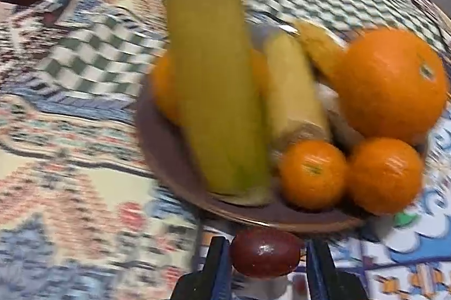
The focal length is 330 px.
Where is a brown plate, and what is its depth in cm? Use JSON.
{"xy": [167, 152], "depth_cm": 17.2}
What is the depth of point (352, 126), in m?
0.158
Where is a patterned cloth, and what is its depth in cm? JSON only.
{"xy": [20, 213], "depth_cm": 13.6}
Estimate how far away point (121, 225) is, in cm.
14.6
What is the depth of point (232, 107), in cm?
13.5
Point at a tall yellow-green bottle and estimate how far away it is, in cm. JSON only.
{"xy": [209, 36], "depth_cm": 12.1}
